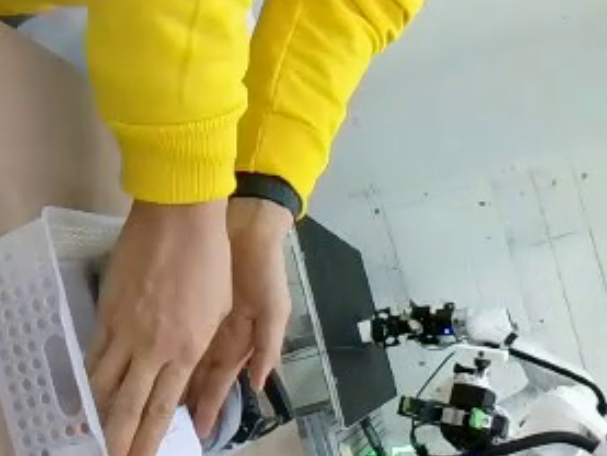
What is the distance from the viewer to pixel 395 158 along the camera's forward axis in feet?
12.218

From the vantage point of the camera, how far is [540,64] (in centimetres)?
357.3

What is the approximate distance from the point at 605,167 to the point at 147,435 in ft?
10.909

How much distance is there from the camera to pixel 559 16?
134.87 inches

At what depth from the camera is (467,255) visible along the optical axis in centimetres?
358.5

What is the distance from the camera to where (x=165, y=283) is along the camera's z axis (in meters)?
0.486

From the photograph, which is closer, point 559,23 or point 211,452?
point 211,452

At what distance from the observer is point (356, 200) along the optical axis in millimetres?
3767

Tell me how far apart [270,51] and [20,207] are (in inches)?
10.73

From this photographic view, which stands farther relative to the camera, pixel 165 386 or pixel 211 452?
pixel 211 452

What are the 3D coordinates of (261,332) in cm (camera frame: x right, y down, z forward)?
(-3.4, 8.5, 64.7)

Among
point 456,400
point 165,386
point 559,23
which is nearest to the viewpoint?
point 165,386

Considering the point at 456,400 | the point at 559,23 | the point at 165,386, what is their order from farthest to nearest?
the point at 559,23
the point at 456,400
the point at 165,386

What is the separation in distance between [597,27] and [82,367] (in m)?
3.560

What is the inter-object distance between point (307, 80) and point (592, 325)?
118.38 inches

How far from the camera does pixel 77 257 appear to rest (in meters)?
0.657

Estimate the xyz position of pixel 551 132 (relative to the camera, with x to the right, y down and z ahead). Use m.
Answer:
(1.138, -0.452, 3.532)

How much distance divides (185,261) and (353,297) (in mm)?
2239

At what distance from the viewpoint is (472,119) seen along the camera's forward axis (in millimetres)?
3639

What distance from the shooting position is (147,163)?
0.476 metres

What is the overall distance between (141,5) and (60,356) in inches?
8.80

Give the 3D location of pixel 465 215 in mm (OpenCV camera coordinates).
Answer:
(746, -62, 3609)
